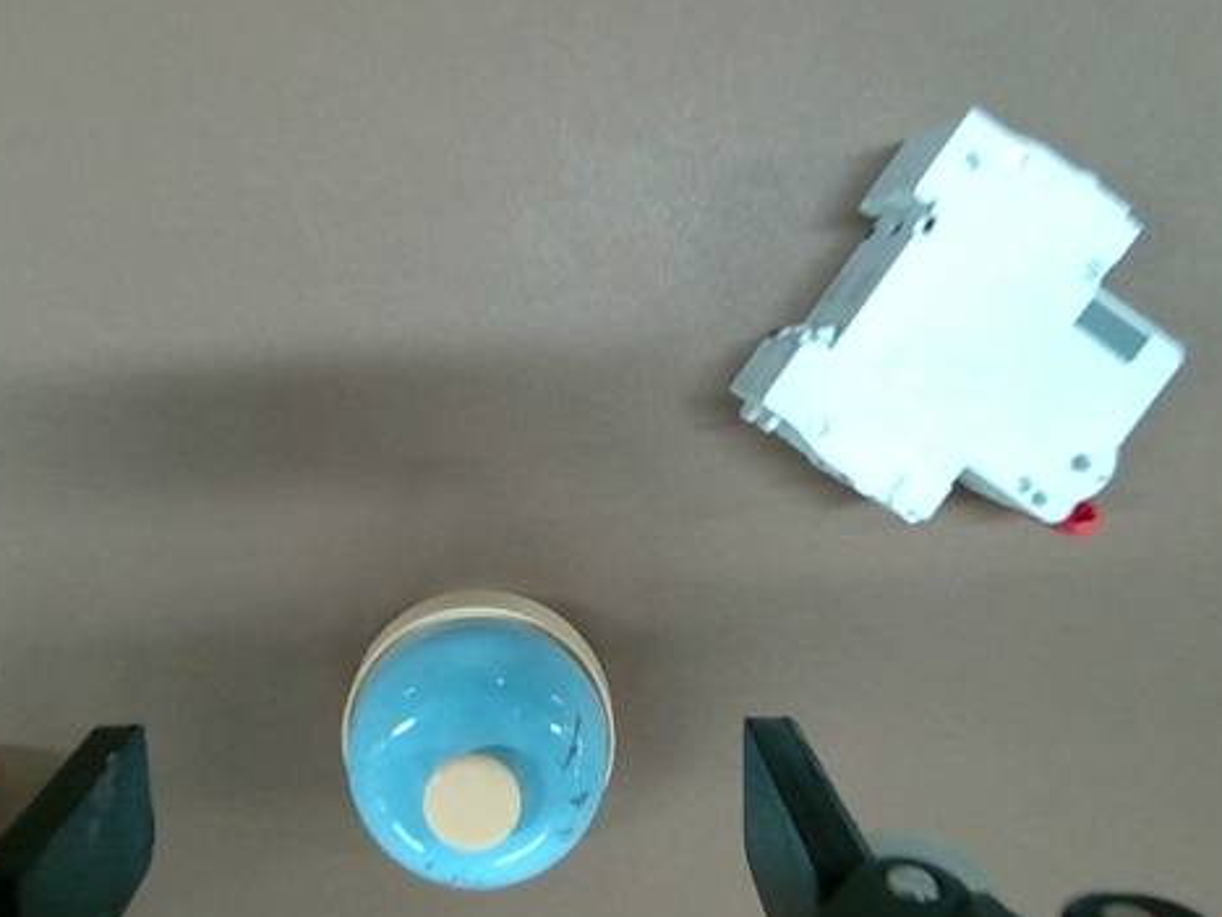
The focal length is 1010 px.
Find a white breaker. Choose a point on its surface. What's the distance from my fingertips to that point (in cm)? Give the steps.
Where the fingertips would meet: pixel (445, 740), depth ≈ 16.4 cm
White breaker: pixel (967, 353), depth ≈ 20.4 cm
Ahead = object depth - fingertip depth = 20.4 - 16.4 = 4.0 cm
Right of the fingertips ≈ 10.3 cm
Down from the fingertips ≈ -6.4 cm
Total distance = sqrt(ahead^2 + right^2 + down^2) = sqrt(4.0^2 + 10.3^2 + (-6.4)^2) = 12.8 cm
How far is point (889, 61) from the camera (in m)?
0.234
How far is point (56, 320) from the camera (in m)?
0.239
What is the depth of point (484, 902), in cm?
24.8
